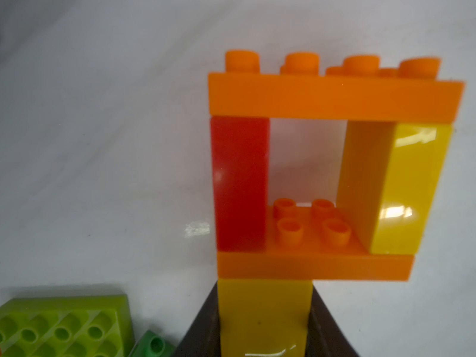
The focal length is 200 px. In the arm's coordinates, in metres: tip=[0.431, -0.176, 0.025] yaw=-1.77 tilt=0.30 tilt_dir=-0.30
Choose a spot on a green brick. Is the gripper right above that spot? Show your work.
Green brick: pixel (55, 326)
Where the gripper would land: (264, 287)
Error right in the picture ≈ -0.105 m
Error up in the picture ≈ -0.022 m
Picture right, in the arm's axes = (cos(yaw), sin(yaw)) = (cos(-1.77), sin(-1.77)) = (-0.198, -0.980)
Picture up, in the arm's axes = (-sin(yaw), cos(yaw)) = (0.980, -0.198)
Move = error right × picture right + error up × picture up = -0.105 × (-0.198, -0.980) + (-0.022) × (0.980, -0.198) = (-0.001, 0.107) m
New position = tip + move = (0.431, -0.176) + (-0.001, 0.107) = (0.430, -0.069) m
Length of the move = √((-0.001)² + 0.107²) = 0.107 m
Lined up (within 0.02 m)? 0.107 ≥ 0.02, so no
